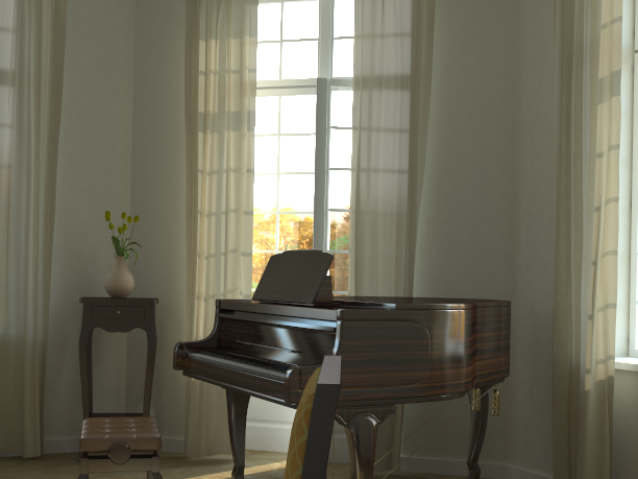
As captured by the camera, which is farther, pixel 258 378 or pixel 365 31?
pixel 365 31

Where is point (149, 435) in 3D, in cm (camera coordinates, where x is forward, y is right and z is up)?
(421, -77, -90)

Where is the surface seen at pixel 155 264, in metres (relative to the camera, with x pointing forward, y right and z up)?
(6.82, -1.20, -0.19)

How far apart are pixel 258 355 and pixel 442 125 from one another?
7.52ft

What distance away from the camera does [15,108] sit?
6.38m

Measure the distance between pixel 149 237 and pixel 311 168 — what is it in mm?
1296

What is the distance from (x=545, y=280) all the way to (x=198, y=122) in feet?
8.68

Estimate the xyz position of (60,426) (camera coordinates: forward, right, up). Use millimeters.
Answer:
(6621, -1851, -1339)

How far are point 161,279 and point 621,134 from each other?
3361 millimetres

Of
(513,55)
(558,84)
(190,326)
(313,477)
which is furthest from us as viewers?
(190,326)

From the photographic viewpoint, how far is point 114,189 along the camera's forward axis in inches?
270

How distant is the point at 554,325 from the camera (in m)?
5.34

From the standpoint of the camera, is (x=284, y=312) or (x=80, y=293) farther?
(x=80, y=293)

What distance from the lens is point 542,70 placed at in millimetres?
5878

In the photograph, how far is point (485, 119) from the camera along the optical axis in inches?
243

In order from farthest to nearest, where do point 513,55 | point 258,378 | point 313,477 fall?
point 513,55 > point 258,378 > point 313,477

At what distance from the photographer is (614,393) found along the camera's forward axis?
17.1 ft

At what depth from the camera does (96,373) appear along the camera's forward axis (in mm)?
6751

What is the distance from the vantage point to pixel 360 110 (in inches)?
243

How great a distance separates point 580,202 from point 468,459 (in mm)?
1677

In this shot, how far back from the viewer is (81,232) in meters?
6.73

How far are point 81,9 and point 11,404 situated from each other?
9.36 ft

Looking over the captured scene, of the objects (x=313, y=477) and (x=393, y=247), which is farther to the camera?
(x=393, y=247)
